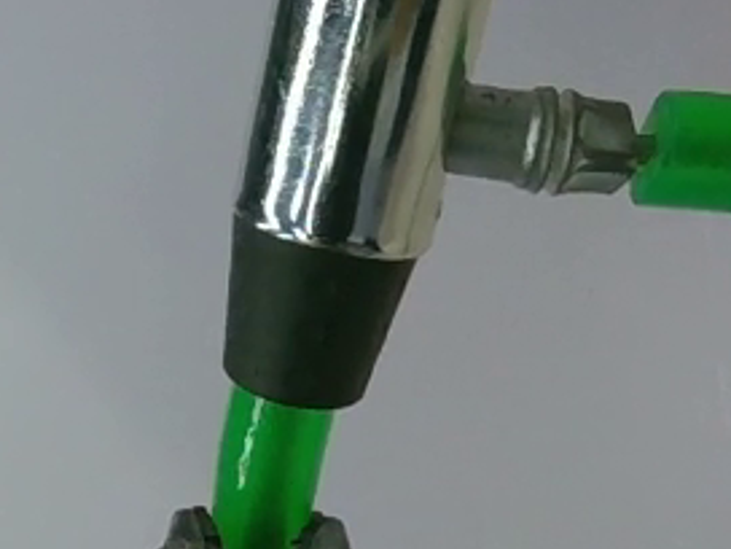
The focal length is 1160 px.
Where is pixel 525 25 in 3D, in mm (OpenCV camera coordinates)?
(103, -163, 804)

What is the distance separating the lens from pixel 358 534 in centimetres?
67.9

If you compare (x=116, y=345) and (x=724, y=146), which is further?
(x=116, y=345)

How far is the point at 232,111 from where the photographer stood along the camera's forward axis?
769 mm

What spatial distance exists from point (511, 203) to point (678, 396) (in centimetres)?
15.9

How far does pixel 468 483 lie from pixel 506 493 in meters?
0.02

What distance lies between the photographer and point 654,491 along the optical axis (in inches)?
27.58

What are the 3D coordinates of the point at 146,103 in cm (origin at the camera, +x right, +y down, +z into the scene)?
(-14.5, -11.0, 76.7)

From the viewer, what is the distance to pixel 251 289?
0.405 ft

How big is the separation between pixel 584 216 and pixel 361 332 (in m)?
0.65

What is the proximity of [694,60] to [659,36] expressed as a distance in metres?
0.03

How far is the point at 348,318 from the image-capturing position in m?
0.12

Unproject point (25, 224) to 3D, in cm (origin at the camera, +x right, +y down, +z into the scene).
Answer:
(-21.8, -3.1, 73.2)

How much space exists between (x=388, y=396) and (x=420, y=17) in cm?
60.4

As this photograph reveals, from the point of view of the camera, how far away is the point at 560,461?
2.305 feet

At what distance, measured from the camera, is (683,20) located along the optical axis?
2.667 feet

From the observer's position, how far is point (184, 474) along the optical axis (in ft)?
2.24

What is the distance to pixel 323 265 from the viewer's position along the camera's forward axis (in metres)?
0.12

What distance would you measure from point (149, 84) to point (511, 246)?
25.9 centimetres
